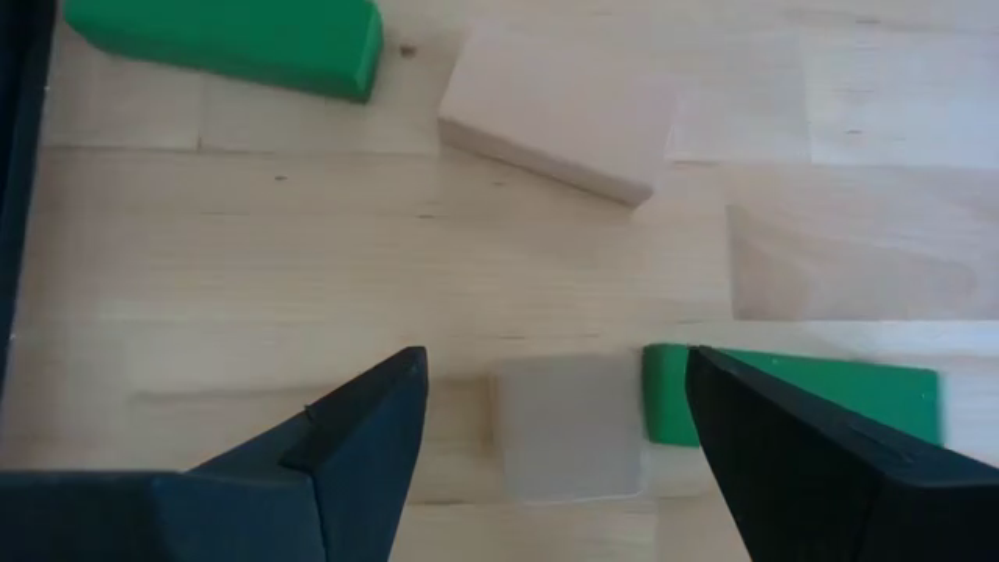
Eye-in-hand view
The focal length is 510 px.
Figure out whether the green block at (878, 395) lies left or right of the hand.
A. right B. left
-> A
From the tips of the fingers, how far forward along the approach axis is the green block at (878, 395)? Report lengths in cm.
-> 2.7 cm.
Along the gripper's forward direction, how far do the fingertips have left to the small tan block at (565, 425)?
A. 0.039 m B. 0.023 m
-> B
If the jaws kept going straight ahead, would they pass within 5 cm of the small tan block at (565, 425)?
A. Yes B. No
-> A
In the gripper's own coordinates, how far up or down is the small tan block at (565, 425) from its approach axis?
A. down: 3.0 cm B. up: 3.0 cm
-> A
